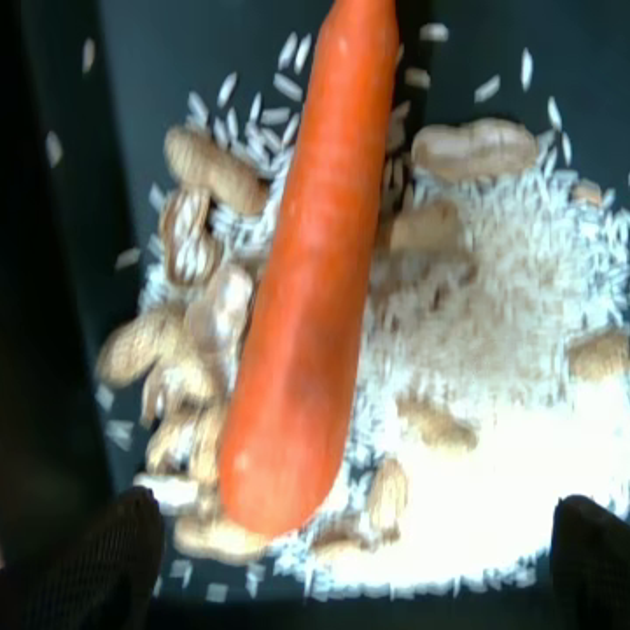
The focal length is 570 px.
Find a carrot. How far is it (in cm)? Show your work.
Pixel: (296, 378)
Edge pixels: (271, 254), (368, 277)
Size in pixels = √((368 - 271)² + (277 - 254)²) = 100 px
Actual size ≈ 2.2 cm
Distance = focal length × actual size / size in pixels = 570 × 2.2 / 100 = 12.5 cm
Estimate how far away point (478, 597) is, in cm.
18.6
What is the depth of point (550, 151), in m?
0.136
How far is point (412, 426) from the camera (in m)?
0.157
